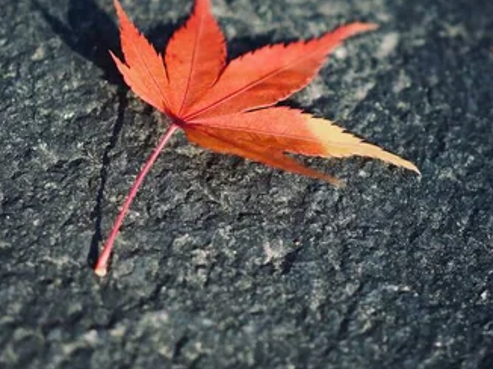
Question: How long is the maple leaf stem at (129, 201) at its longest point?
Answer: 27 millimeters.

